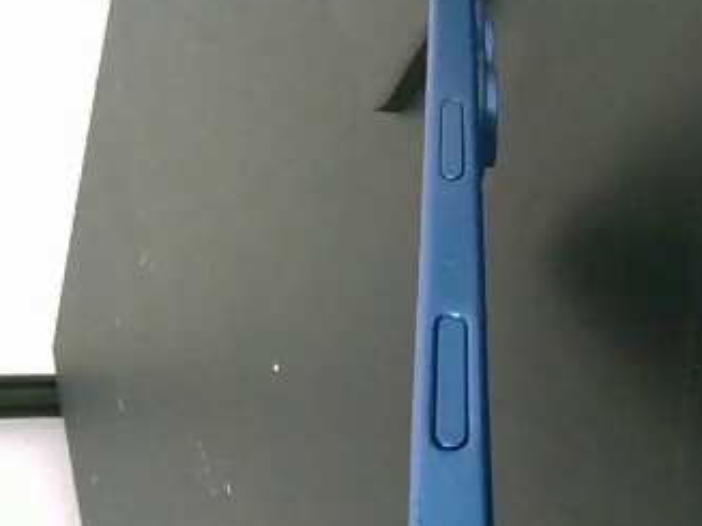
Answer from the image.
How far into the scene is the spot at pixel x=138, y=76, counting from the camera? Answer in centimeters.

Approximately 53.2 cm.

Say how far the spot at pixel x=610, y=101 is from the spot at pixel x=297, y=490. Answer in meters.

Approximately 0.187 m.

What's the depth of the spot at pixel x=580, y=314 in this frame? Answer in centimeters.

Approximately 17.7 cm.

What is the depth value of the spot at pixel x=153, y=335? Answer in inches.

Approximately 18.9 in.

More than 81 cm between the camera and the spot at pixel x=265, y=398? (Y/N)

N.

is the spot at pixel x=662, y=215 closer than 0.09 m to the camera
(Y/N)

N.

